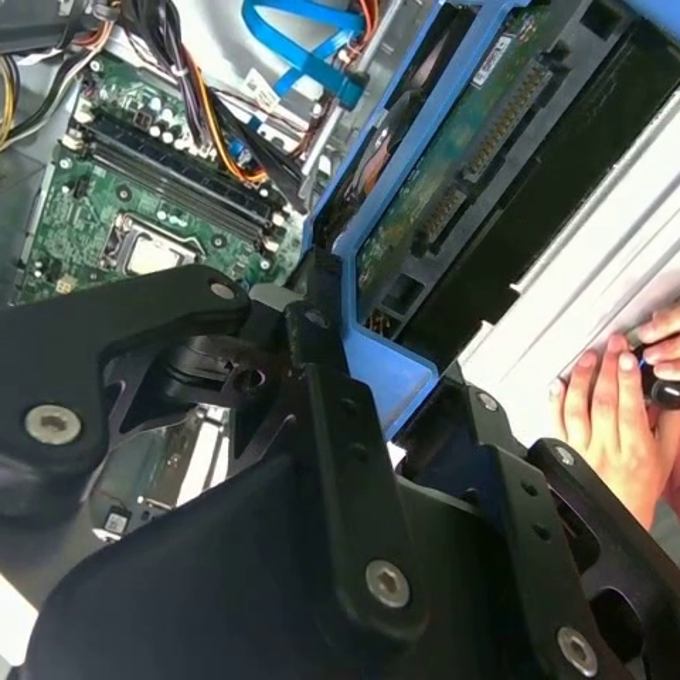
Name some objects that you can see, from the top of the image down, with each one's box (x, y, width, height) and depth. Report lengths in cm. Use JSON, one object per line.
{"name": "green motherboard", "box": [357, 7, 198, 303], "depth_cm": 11.2}
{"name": "green motherboard", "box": [16, 55, 284, 248], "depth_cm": 42.1}

